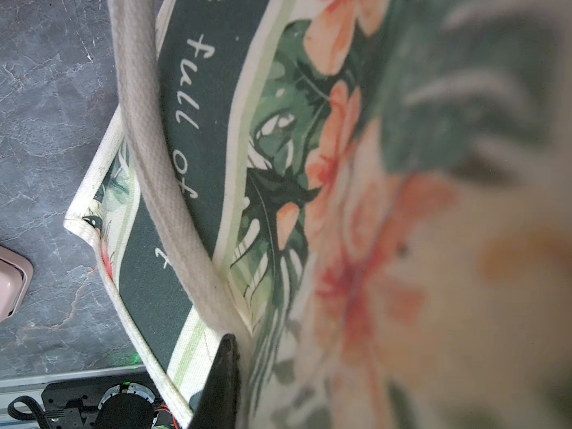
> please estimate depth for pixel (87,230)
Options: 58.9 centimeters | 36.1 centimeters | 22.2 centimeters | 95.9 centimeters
22.2 centimeters
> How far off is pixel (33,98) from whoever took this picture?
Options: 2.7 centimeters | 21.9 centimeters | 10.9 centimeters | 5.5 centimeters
21.9 centimeters
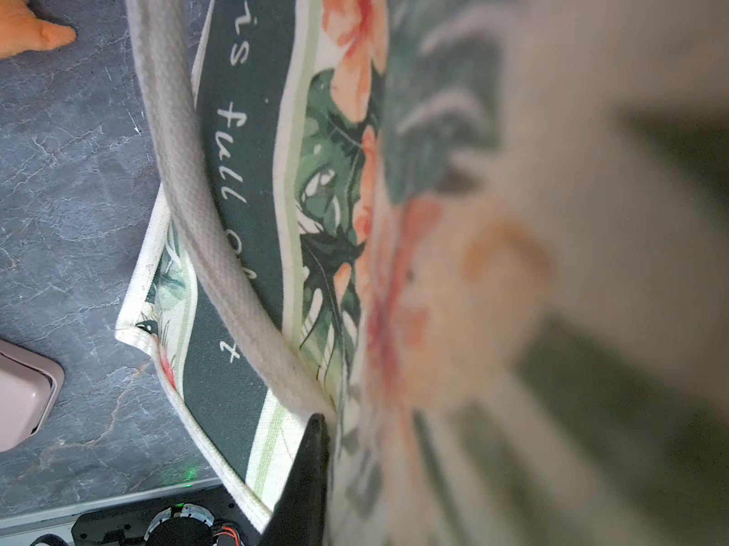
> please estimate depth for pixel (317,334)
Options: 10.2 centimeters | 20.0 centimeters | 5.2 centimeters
10.2 centimeters
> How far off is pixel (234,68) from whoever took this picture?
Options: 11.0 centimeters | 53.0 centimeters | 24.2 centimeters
11.0 centimeters
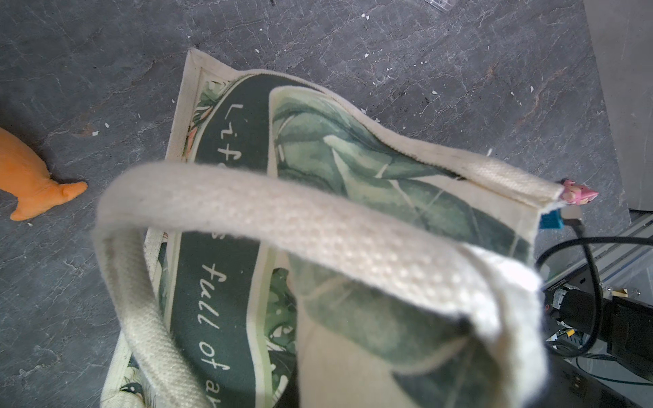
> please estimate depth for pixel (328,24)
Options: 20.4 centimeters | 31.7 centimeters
31.7 centimeters
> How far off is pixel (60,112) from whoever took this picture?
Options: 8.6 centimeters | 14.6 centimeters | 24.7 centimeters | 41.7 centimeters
24.7 centimeters
